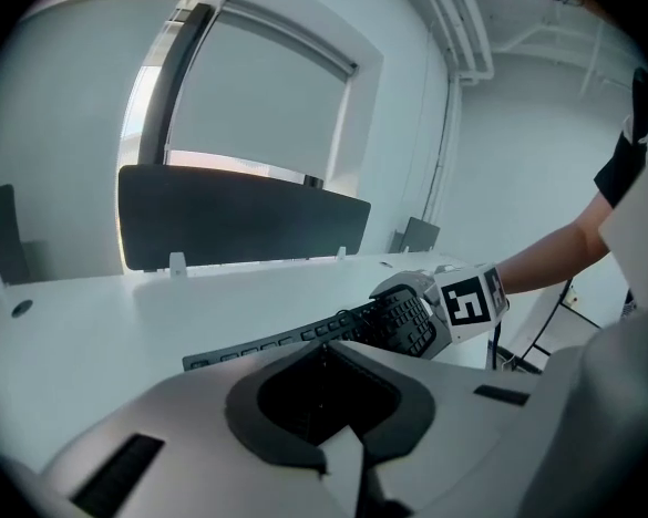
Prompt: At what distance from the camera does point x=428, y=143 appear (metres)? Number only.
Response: 1.004

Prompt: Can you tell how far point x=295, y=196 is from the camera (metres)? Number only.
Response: 0.446

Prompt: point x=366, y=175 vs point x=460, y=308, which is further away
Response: point x=366, y=175

